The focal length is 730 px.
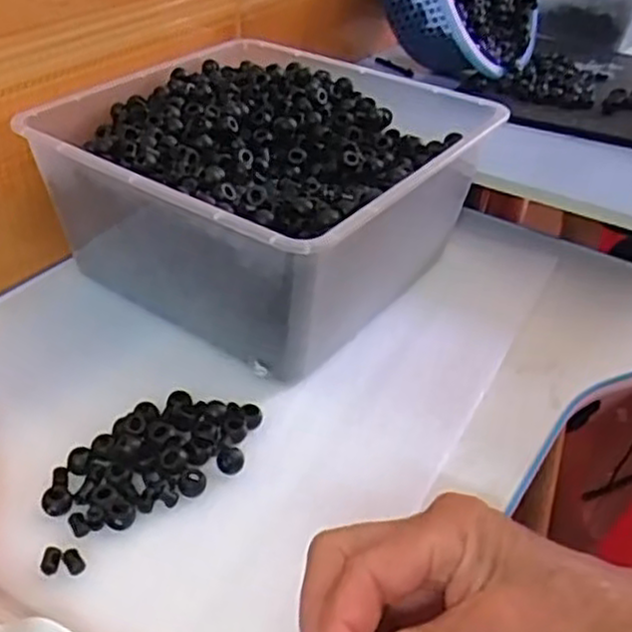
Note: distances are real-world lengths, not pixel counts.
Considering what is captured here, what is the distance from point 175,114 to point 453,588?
460mm

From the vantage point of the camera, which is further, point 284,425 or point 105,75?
point 105,75

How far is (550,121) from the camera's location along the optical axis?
2.715 ft

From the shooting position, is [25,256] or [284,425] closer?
[284,425]

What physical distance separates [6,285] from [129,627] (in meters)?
0.357

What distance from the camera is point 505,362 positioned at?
58.7 cm

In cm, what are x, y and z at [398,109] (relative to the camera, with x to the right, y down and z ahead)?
(7.6, -19.1, 67.7)

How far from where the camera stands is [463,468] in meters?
0.502

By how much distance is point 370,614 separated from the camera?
0.264m

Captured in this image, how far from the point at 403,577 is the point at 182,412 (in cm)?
26.0

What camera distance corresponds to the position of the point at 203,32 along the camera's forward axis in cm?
74.6

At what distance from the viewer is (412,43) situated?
911mm

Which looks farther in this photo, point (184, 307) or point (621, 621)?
point (184, 307)

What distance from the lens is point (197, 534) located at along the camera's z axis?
434mm

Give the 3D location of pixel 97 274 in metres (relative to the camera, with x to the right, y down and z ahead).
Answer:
(-0.190, -0.036, 0.622)

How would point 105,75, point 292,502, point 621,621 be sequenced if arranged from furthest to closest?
point 105,75, point 292,502, point 621,621

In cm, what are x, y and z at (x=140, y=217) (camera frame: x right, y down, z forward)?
(-12.9, -7.2, 52.5)

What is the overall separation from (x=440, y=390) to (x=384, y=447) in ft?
0.258

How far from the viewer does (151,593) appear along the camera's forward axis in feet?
1.310

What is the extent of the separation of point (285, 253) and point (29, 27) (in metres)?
0.306

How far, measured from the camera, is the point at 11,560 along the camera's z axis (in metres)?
0.409

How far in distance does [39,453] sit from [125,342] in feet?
0.417

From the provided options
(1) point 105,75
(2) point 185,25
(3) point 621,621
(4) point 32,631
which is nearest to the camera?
(3) point 621,621
